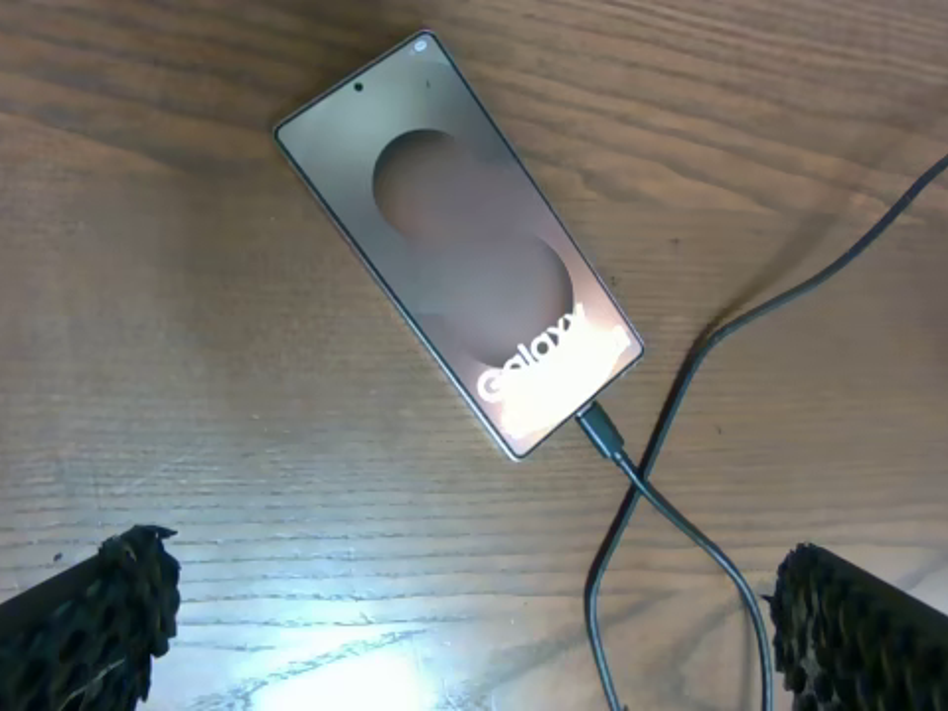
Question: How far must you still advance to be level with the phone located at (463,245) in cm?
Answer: 18.4 cm

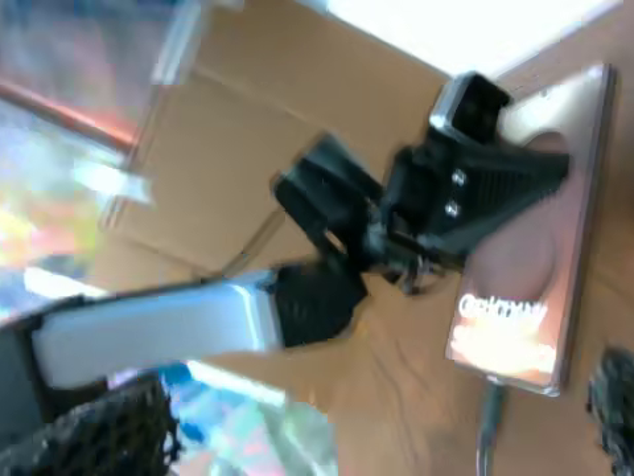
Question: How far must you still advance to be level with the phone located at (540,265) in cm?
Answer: 10.4 cm

